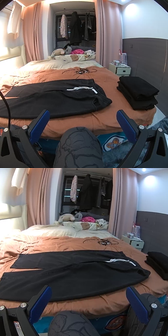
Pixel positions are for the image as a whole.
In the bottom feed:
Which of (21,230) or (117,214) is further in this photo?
(117,214)

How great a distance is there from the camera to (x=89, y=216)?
6.546ft

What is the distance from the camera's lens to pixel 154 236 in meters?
1.366

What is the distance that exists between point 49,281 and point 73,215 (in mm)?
1699

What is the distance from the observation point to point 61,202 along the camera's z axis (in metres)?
2.314

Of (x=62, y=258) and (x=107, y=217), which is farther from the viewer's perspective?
(x=107, y=217)

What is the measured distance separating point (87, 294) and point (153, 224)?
6.159ft

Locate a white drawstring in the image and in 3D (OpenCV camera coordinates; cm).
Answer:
(118, 259), at (26.5, 5.9, 65.4)

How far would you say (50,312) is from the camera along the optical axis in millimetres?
261

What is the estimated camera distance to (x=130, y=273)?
498 mm

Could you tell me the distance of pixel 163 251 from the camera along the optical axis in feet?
3.720

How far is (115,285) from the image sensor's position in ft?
1.279

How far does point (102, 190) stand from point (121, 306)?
92.02 inches

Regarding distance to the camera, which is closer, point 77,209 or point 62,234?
point 62,234

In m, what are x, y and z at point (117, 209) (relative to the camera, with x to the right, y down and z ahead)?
(0.669, -0.906, 1.635)

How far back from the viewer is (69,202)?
233.3 cm

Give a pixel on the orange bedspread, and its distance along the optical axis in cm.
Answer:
(58, 244), 90.0 cm

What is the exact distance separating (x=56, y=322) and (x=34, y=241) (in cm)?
100.5

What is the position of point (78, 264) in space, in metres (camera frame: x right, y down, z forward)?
(-0.032, 0.077, 0.541)
